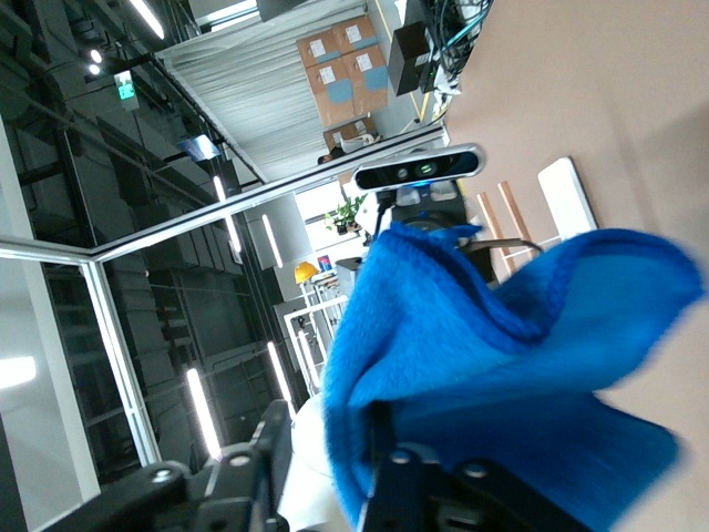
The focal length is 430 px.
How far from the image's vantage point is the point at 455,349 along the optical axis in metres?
0.138

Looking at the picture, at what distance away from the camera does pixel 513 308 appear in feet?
0.501

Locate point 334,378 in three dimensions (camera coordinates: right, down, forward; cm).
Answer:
(-0.8, 3.7, 14.5)

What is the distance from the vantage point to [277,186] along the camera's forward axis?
1.391 meters

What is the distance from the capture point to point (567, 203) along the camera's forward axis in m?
0.744

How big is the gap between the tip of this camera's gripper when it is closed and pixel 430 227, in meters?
0.193

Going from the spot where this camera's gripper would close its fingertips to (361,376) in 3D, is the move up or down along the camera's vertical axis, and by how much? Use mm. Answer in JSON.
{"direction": "up", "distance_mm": 23}

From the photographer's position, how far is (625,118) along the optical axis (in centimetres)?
54.4

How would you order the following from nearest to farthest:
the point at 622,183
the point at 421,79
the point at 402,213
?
the point at 402,213
the point at 622,183
the point at 421,79

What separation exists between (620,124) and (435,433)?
1.886ft

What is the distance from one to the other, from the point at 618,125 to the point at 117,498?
0.657 meters

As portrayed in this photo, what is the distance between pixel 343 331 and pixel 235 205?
131.0cm

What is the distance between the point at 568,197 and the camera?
73.4cm

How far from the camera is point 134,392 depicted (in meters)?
1.328

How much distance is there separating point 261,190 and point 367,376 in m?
1.311

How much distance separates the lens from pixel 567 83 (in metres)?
0.638

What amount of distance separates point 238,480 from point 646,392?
0.799 meters

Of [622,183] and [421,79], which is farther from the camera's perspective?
[421,79]

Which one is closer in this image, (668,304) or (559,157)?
(668,304)

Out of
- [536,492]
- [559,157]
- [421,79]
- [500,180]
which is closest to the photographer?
[536,492]

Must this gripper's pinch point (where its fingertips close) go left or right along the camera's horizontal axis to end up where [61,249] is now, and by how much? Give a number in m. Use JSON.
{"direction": "left", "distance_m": 0.855}

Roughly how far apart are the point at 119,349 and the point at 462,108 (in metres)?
1.235

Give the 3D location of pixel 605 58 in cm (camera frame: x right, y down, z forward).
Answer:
(31.9, -26.9, 54.5)

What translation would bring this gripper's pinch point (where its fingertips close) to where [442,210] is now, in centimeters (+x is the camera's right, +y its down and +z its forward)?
(7.7, -10.5, 16.9)

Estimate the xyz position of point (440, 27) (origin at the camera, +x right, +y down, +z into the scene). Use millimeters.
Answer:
(183, -529, 935)

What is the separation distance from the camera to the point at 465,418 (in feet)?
0.482

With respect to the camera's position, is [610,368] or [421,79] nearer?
[610,368]
